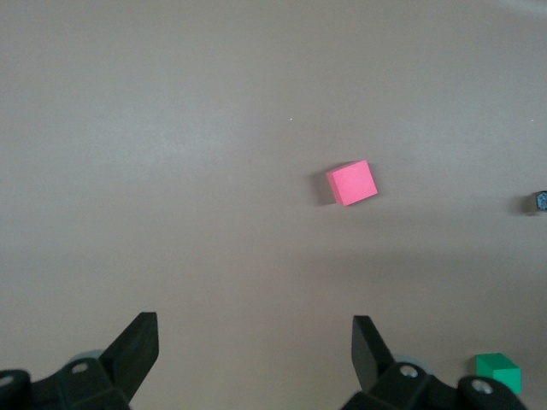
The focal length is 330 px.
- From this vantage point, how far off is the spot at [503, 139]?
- about 59.2cm
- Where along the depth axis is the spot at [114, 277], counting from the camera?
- about 61.7cm
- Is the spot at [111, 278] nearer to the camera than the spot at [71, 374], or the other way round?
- the spot at [71, 374]
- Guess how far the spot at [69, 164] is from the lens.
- about 59.4cm
